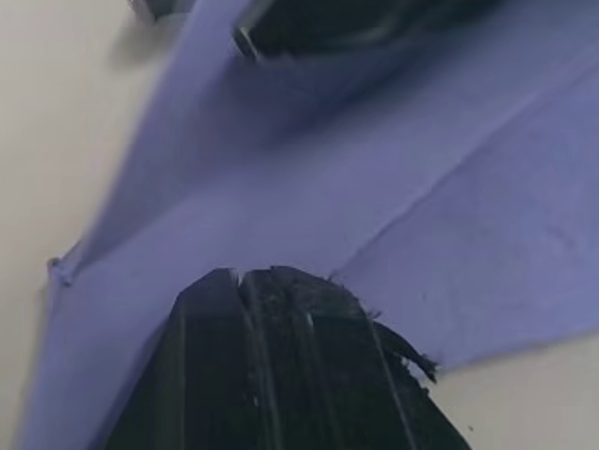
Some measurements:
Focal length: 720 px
Is the surface at (339, 357) or the sheet at (472, 186) the nearer one? Reply in plain English.
the surface at (339, 357)

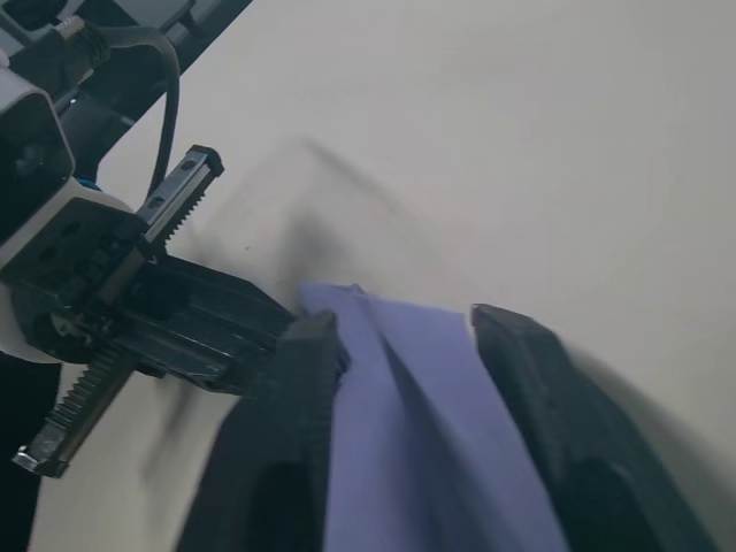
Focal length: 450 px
Is the raised purple ridge at (404, 392) or the surface at (660, 467) the nearer one? Reply in plain English.
the surface at (660, 467)

